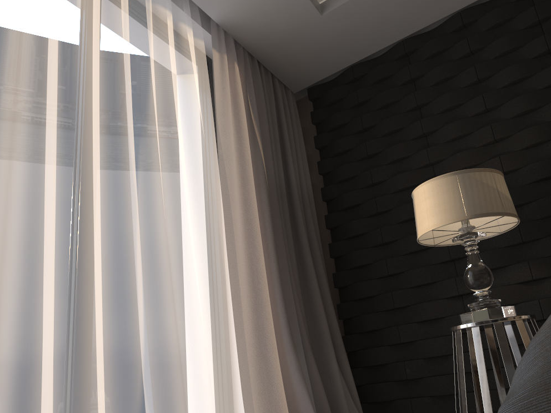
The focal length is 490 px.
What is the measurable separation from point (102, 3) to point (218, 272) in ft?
4.25

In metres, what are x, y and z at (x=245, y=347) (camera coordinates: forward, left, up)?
(2.38, 0.14, -0.68)

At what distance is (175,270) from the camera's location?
84.8 inches

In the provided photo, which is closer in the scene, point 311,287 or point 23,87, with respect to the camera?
point 23,87

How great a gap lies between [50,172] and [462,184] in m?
1.56

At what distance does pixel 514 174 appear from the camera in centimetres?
255

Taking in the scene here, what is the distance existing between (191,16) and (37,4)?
1069 millimetres

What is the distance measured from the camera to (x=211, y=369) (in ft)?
7.25

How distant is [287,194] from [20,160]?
177 cm

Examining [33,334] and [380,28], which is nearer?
[33,334]

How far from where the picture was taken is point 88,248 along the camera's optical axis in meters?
1.72

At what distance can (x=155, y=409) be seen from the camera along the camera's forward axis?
1896mm

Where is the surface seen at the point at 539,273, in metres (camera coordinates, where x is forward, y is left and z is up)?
(2.34, -1.33, -0.34)

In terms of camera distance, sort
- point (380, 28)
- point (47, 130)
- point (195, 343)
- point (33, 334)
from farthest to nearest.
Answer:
point (380, 28) > point (195, 343) > point (47, 130) > point (33, 334)

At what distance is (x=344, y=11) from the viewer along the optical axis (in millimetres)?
2880

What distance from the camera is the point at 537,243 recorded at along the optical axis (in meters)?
2.40

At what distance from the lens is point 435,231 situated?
2.38 m

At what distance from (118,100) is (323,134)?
169 centimetres

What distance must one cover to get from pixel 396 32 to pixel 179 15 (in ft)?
4.48

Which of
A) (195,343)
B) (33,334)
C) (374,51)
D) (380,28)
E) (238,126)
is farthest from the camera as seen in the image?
(374,51)

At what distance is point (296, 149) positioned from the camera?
344 cm

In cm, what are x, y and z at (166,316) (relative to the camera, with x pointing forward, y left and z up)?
(199, 43, -43)

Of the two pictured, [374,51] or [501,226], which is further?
[374,51]
